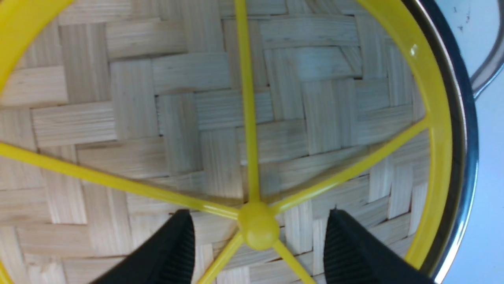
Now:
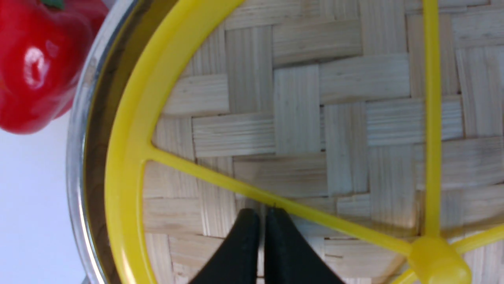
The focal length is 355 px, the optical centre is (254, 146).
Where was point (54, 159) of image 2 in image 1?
out of view
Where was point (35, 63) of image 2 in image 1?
out of view
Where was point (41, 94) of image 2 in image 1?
out of view
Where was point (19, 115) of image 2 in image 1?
out of view
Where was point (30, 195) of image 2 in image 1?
out of view
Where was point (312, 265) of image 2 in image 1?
on the gripper
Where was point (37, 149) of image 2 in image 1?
out of view
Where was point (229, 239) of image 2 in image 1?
on the gripper
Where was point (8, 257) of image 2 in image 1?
out of view
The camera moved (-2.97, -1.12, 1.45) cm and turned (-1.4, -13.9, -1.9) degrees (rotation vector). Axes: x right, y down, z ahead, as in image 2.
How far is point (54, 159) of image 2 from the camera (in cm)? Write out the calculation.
Match in image 1: out of view, so can't triangulate
Depth by eye ≈ 24.3 cm
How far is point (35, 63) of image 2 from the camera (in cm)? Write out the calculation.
Match in image 1: out of view, so can't triangulate
Depth by eye ≈ 15.7 cm
